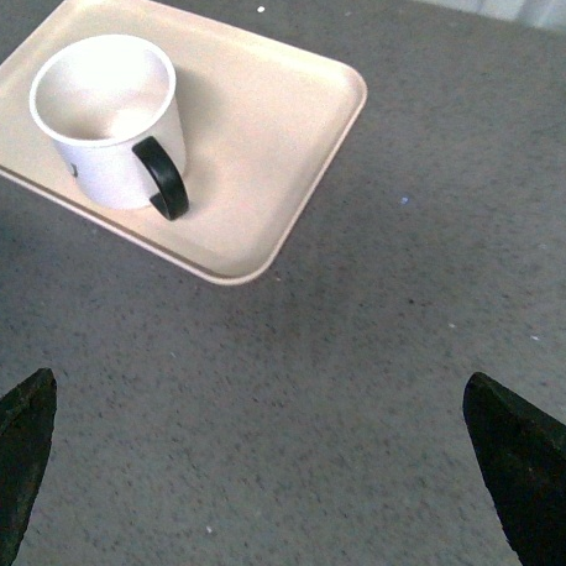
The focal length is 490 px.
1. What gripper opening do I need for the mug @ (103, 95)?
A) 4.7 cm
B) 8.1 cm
B
